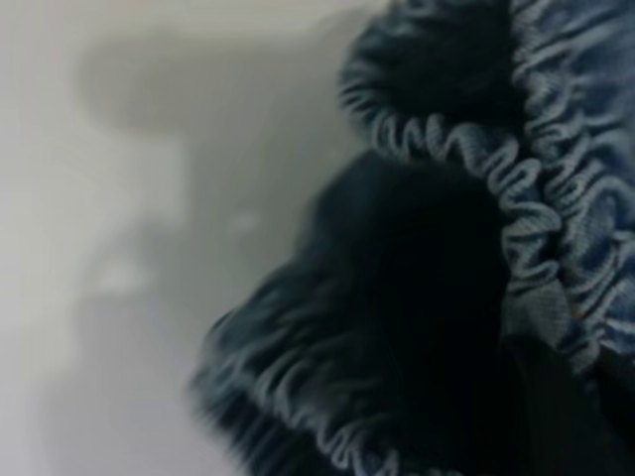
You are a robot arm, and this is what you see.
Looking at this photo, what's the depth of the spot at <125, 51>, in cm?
Around 19.1cm

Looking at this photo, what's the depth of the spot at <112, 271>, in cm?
Around 19.8cm

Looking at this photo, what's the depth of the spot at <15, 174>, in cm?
Around 18.9cm

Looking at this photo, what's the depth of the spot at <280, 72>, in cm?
Around 20.0cm

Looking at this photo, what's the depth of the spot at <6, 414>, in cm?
Around 19.6cm

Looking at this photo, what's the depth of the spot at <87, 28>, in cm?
Around 18.8cm

